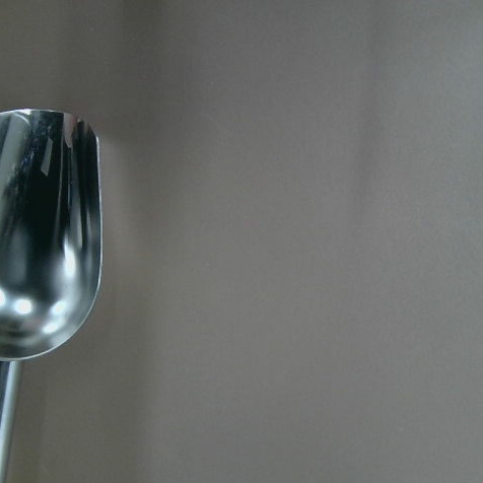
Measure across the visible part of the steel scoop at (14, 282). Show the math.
Actual size ≈ 18.0 cm
Edge pixels: (14, 111), (14, 411)
Apparent size = 411 − 111 = 300 px
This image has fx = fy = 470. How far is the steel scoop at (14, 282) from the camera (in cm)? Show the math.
Distance from the camera = focal length × actual size ÷ apparent size = 470 × 18.0 ÷ 300 = 28.2 cm
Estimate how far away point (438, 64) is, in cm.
29.6
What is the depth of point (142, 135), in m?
0.299
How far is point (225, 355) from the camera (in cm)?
32.0
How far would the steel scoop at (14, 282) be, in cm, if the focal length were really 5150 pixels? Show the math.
Distance from the camera = focal length × actual size ÷ apparent size = 5150 × 18.0 ÷ 300 = 309.0 cm
